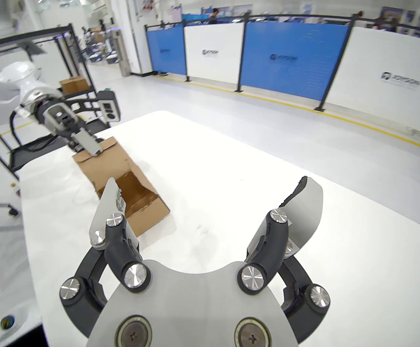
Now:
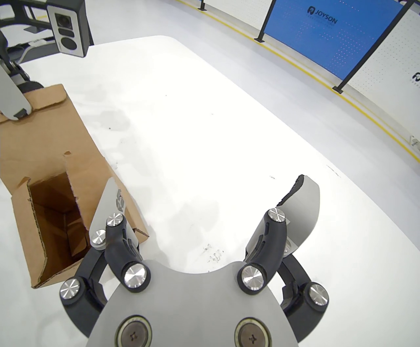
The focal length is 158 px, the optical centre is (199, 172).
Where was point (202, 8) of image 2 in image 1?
[187, 80]
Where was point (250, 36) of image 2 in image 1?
[230, 90]
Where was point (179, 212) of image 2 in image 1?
[180, 213]
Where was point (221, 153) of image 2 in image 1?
[205, 173]
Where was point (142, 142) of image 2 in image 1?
[153, 177]
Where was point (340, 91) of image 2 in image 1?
[322, 110]
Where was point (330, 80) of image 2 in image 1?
[310, 104]
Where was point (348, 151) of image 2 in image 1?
[347, 158]
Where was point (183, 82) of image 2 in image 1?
[176, 137]
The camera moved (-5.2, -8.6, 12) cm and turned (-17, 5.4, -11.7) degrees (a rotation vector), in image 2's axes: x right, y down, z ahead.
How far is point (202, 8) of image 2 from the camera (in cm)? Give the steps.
In image 1: (187, 80)
Lens distortion: too large to triangulate
Depth ≈ 242.6 cm
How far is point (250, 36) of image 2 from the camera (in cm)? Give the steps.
In image 1: (230, 90)
Lens distortion: too large to triangulate
Depth ≈ 220.3 cm
